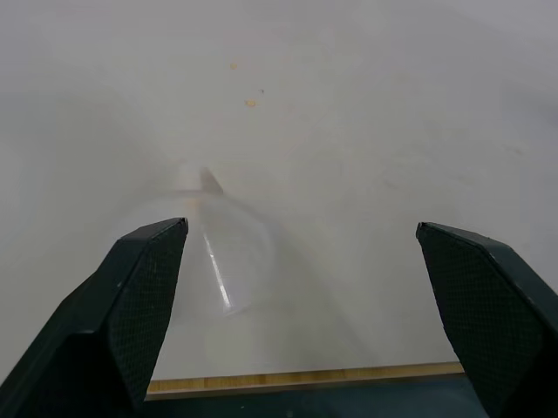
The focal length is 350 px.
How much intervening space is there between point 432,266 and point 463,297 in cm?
1.7

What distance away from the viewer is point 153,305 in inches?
2.86

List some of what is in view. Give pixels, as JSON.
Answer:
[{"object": "clear funnel", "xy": [219, 252]}]

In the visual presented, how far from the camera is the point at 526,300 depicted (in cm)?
5.9

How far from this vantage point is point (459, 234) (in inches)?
3.21

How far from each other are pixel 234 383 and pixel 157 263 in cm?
7.3

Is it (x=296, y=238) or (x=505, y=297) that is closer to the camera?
(x=505, y=297)

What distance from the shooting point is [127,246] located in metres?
0.073

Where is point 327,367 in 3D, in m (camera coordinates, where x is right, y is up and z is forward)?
(0.021, -0.062, 0.135)

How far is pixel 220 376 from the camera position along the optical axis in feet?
0.410

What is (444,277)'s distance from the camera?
0.283 ft

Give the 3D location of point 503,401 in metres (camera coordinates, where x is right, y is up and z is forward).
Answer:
(0.044, -0.036, 0.064)

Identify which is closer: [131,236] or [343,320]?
[131,236]

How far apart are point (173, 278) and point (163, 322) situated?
0.038ft

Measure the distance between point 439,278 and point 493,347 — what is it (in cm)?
2.4

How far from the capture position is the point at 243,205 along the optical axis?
0.546 feet

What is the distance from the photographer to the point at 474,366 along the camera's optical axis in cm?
7.2

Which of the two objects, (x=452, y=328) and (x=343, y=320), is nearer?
(x=452, y=328)
